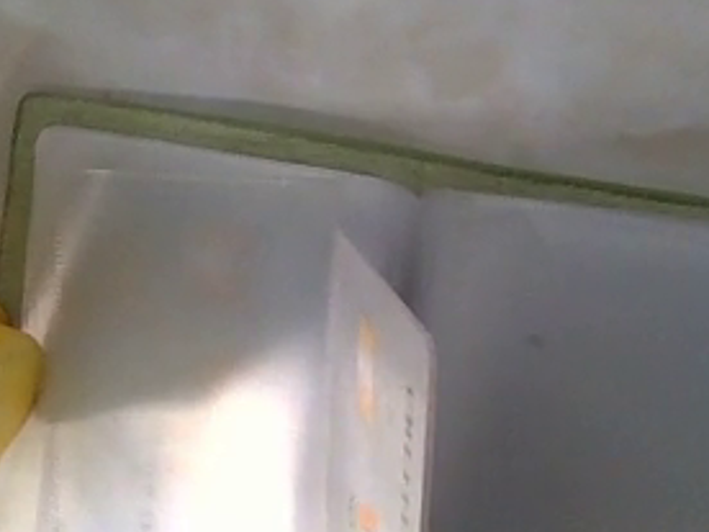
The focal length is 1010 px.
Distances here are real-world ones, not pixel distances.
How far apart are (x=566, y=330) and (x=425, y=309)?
21 millimetres

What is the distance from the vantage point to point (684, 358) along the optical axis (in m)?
0.143

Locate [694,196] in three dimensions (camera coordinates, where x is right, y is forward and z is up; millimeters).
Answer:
(49, 144, 10)

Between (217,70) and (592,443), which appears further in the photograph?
(217,70)

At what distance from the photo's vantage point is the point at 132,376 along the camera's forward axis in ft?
0.544

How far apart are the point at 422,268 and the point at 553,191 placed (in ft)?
0.075

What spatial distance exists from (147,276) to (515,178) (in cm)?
6.1

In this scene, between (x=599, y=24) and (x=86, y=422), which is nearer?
(x=599, y=24)

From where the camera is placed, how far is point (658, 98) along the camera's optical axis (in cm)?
14.6

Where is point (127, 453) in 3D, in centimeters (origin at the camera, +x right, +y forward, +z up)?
(-3.7, 16.6, -3.1)

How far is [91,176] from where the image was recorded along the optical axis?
17.5cm

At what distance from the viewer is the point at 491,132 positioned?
0.154 meters

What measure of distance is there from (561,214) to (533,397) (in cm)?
2.7

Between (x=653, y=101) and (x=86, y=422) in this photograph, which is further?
(x=86, y=422)

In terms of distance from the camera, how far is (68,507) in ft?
0.562

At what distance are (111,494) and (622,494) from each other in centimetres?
8.3

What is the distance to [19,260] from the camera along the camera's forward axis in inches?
7.06

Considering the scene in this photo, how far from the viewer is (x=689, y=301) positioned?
0.470 feet

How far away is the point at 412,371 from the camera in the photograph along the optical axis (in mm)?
138

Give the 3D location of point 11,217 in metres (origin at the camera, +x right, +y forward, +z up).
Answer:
(-0.060, 0.180, 0.008)

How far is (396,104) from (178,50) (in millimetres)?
39
